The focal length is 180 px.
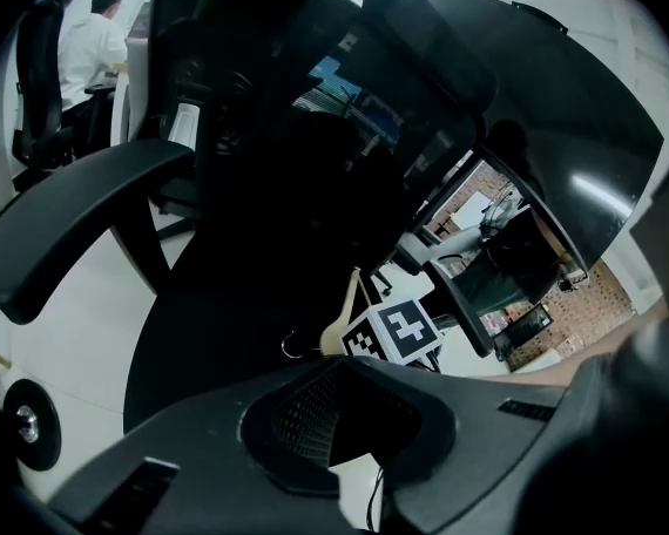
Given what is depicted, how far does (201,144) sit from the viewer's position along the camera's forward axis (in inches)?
13.48

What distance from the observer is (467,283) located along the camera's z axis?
78.2 cm

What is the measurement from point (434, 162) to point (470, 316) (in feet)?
1.25

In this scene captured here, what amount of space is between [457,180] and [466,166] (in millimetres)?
68

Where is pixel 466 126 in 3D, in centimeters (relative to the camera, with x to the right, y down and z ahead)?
(34.5, -37.5, 31.6)

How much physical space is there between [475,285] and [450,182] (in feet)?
1.74

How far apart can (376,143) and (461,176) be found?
1.501 ft

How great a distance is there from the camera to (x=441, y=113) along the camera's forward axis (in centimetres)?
29.4

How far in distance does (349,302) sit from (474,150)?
62.2 centimetres

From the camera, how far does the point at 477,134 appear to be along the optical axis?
1.155 feet

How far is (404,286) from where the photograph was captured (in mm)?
1685

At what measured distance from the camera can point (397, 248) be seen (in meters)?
0.51

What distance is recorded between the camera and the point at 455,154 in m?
0.37

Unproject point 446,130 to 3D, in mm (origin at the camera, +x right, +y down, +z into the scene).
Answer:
(278, -344, 325)

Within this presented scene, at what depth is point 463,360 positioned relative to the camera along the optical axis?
4.705 feet

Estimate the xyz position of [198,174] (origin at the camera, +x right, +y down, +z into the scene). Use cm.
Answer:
(-38.1, -25.6, 39.1)

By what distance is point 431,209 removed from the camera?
644mm
